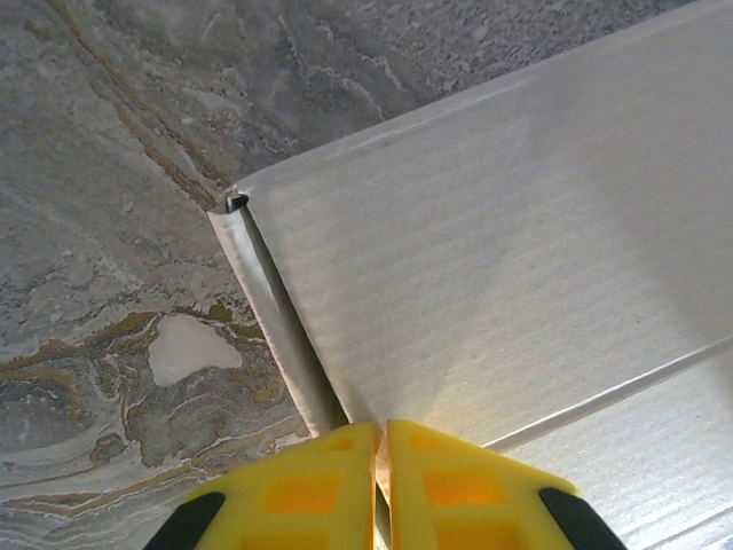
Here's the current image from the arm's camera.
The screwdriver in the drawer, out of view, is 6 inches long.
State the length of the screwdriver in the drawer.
The screwdriver in the drawer is 6 inches long.
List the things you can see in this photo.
white cardboard box, marbled stone-look surface, yellow gripper fingers
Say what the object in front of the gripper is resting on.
a grey marbled surface
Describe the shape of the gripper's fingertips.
The fingertips taper toward narrow, blunt ends that meet in the middle.
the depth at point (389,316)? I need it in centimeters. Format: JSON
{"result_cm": 10.0}
